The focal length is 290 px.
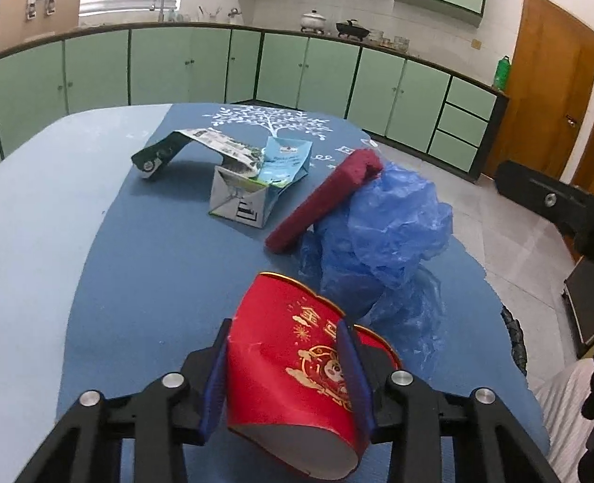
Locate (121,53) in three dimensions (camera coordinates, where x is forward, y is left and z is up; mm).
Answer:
(1175, 997, 1102)

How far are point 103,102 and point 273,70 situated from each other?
5.083ft

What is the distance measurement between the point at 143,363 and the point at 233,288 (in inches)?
2.70

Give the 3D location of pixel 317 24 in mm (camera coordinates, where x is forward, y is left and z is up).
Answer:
(2054, -198, 1946)

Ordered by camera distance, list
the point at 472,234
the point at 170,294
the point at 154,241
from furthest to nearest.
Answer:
the point at 472,234 > the point at 154,241 > the point at 170,294

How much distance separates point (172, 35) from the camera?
1.395 m

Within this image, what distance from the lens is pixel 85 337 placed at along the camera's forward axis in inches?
4.62

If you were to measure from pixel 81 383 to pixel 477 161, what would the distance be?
238.6 cm

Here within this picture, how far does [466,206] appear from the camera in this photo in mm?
1562

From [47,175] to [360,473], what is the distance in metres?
0.386

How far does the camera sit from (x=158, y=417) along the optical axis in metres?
0.055

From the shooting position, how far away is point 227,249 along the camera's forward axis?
0.189m

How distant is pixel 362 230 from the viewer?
0.457 ft

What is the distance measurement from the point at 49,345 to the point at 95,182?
0.183 m

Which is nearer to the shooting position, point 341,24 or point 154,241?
point 154,241

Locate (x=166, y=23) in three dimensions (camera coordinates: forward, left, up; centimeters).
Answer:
(130.0, 80.4, 139.4)

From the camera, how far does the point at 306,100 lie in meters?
2.290

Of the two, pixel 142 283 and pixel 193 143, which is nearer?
pixel 142 283

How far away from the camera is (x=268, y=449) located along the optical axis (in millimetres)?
76

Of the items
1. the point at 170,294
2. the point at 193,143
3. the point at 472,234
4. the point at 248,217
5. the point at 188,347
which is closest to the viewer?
the point at 188,347

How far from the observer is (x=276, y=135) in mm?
380

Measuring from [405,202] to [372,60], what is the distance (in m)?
2.257

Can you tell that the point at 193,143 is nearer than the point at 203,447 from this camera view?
No
